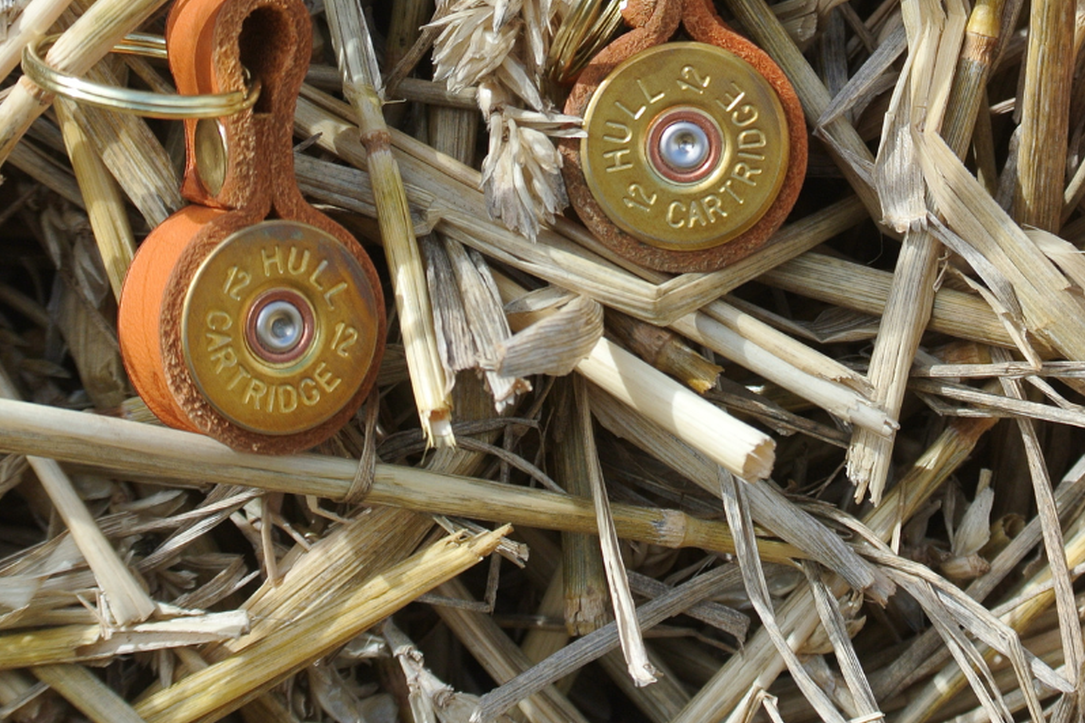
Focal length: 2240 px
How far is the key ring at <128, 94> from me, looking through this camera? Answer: 241 mm, roughly.
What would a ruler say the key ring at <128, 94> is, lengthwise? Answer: Around 25 mm, longest side.
